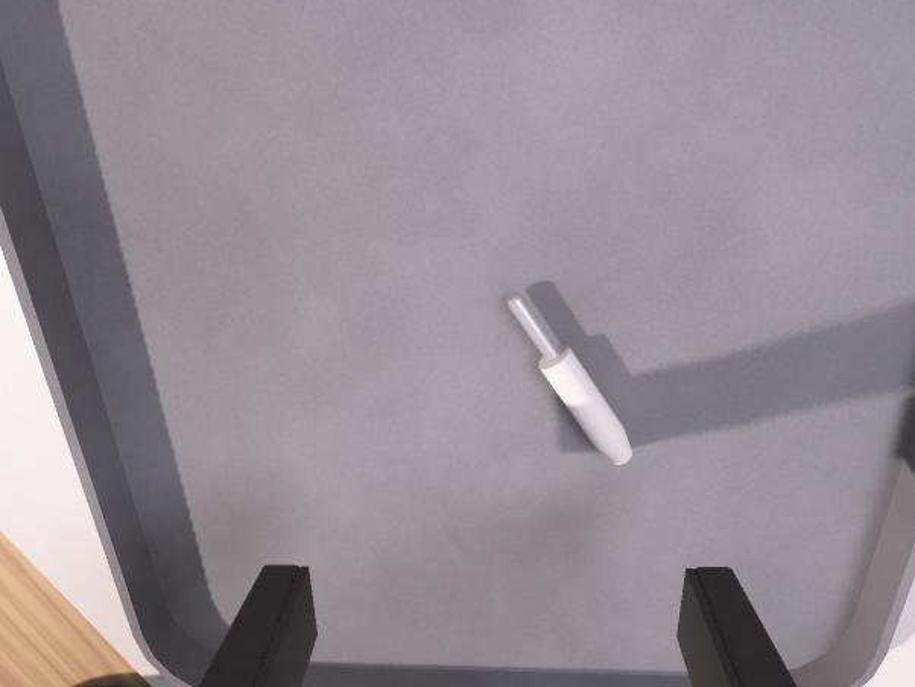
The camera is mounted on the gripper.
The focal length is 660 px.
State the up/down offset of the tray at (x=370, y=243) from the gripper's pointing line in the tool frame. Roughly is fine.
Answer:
up: 62 millimetres
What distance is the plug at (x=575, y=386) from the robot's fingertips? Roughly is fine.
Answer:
49 millimetres
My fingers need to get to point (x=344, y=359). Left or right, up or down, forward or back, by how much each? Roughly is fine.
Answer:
left: 37 millimetres, up: 32 millimetres and forward: 44 millimetres
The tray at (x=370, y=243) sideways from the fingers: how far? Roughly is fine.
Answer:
left: 29 millimetres
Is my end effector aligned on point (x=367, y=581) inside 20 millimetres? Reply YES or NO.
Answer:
NO
